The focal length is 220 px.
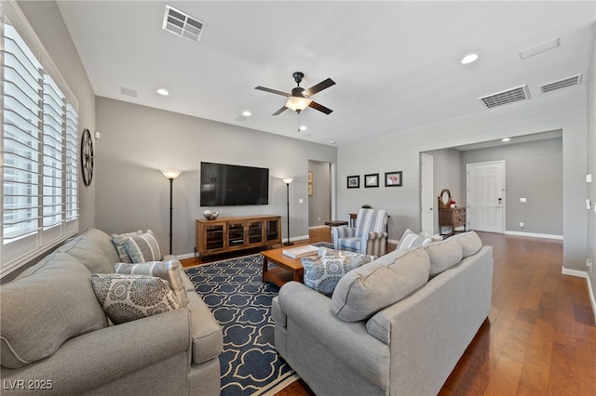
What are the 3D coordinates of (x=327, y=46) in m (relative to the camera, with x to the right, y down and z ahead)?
(0.30, -1.56, 2.29)

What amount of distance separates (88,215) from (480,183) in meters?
9.51

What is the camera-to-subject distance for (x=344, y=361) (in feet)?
3.57

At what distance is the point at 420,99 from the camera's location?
141 inches

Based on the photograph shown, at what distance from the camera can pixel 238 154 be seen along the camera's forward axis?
494cm

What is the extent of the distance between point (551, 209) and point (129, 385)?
346 inches

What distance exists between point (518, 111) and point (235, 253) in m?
5.63

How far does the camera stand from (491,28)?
2.06 meters

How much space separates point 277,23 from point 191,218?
3.61m

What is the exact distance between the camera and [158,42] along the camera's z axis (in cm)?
227

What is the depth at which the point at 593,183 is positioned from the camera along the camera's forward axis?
7.63 feet

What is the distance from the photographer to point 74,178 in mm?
2359

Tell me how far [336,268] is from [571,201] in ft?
13.7

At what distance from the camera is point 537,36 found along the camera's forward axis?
2.17 m

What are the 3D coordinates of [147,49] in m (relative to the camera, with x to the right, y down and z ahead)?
(-1.60, -1.58, 2.38)

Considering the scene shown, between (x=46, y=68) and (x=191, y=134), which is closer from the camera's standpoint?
(x=46, y=68)

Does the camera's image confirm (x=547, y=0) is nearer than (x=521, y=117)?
Yes

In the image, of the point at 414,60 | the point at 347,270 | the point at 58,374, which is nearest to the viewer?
the point at 58,374

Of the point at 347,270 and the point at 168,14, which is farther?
the point at 168,14

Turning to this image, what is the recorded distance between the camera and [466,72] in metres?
2.79

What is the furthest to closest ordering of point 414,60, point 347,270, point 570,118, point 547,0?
1. point 570,118
2. point 414,60
3. point 547,0
4. point 347,270

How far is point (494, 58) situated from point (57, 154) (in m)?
4.41

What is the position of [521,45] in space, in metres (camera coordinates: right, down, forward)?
(2.28, -1.56, 2.29)
